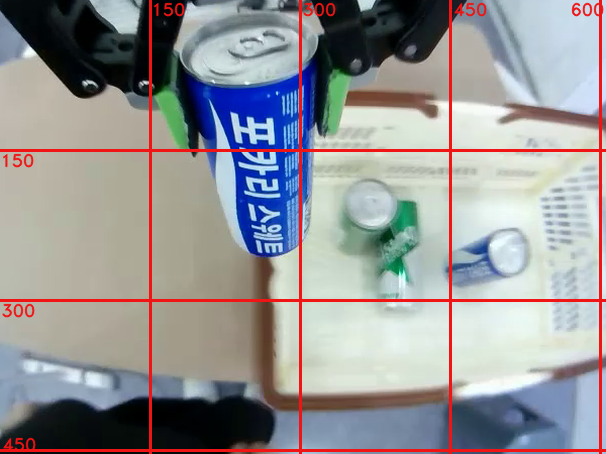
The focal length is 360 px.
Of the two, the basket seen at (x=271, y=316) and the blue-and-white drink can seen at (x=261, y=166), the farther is the basket.
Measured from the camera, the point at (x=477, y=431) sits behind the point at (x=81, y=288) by 52.0 cm.
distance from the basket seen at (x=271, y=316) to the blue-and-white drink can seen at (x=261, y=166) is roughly 14.9 cm
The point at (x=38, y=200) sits 48.5 cm from the camera.
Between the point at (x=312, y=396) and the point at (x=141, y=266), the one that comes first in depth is the point at (x=312, y=396).
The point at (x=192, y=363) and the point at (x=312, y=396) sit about 24.8 cm from each other.
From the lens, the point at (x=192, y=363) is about 43.1 cm away.
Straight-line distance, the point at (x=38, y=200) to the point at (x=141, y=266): 23.2 cm.
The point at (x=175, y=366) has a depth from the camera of 43.0 cm.
